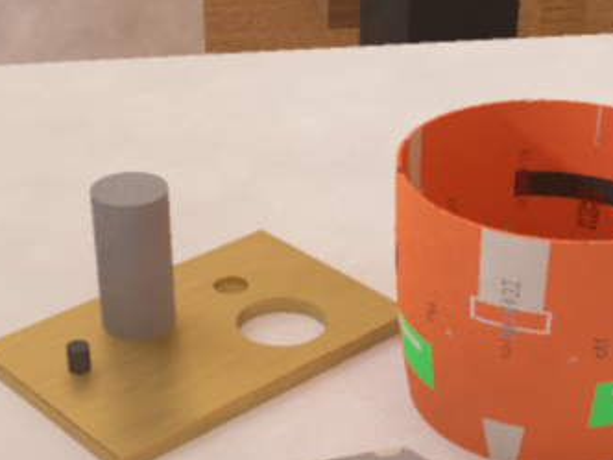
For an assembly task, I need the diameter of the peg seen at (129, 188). Approximately 32 mm
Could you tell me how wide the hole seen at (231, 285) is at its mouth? Approximately 16 mm
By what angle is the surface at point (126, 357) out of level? Approximately 0 degrees
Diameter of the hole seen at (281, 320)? Approximately 40 mm
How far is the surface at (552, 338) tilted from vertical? Approximately 2 degrees
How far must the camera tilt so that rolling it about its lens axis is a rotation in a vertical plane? Approximately 28 degrees
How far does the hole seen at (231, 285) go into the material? Approximately 4 mm
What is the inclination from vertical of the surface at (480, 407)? Approximately 8 degrees
